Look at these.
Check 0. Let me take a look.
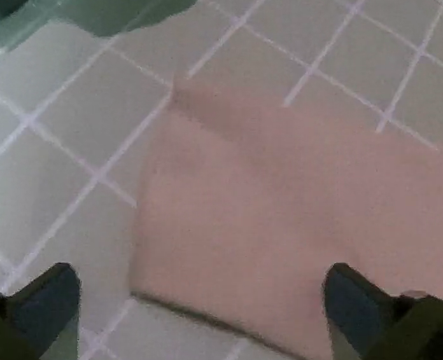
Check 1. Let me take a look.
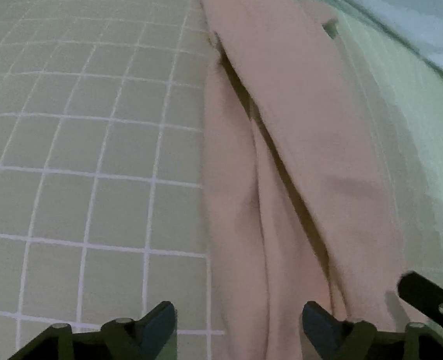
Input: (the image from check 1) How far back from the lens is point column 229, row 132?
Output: Point column 229, row 132 has a depth from the camera of 21.3 centimetres.
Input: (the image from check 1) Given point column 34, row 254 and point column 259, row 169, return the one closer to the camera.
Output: The nearer to the camera, of point column 34, row 254 and point column 259, row 169, is point column 34, row 254.
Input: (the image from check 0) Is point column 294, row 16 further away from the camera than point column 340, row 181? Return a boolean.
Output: true
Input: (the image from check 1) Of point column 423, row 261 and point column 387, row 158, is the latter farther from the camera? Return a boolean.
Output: true
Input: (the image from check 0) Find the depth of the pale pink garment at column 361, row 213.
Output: The camera's distance to the pale pink garment at column 361, row 213 comes out to 17.1 centimetres.
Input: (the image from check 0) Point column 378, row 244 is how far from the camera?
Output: The camera is separated from point column 378, row 244 by 16.7 centimetres.
